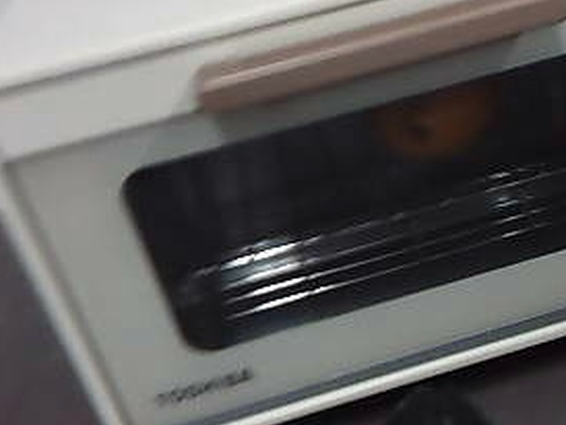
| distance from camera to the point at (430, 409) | 0.12 m |
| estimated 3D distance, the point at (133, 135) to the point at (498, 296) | 0.17 m |
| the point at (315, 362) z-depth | 0.42 m |
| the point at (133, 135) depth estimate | 0.36 m |
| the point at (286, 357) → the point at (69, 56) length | 0.16 m |
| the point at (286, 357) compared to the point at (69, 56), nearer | The point at (69, 56) |
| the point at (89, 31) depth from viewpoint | 0.38 m |
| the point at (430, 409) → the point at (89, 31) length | 0.29 m |
